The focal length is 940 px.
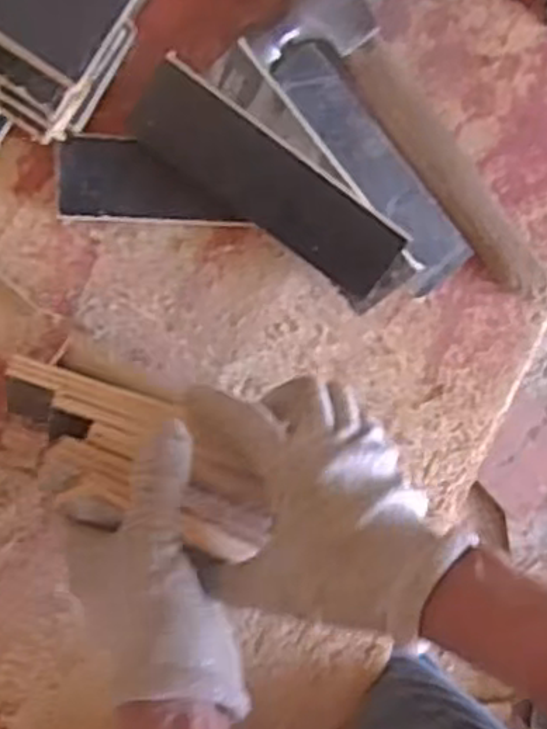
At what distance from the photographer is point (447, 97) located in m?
0.59

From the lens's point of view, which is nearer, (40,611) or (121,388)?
(121,388)

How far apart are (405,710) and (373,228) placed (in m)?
0.30

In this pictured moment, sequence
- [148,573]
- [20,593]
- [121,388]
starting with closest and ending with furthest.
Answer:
[148,573]
[121,388]
[20,593]

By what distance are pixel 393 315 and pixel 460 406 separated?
77mm

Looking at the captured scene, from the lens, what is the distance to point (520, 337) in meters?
0.63

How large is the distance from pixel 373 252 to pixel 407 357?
0.10 meters

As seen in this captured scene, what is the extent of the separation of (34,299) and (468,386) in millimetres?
282

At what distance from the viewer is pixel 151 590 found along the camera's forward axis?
428 millimetres

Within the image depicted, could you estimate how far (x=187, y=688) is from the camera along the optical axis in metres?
0.42

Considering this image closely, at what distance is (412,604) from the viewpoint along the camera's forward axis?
16.86 inches

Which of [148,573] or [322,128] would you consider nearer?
[148,573]

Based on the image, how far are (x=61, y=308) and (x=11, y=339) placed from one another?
3.3cm

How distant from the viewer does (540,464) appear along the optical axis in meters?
1.29

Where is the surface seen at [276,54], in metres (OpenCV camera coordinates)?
(0.002, -0.179, 0.547)

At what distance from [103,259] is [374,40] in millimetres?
207

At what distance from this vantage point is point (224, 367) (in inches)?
22.95

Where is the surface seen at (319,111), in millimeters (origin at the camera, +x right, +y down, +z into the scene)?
(28, -148, 555)

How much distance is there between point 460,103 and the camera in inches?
23.48

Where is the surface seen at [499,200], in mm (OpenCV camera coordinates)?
(148, -107, 611)

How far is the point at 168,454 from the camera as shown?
445 millimetres

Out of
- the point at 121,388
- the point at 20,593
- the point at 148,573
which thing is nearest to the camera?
the point at 148,573

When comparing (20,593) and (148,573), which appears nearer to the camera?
(148,573)
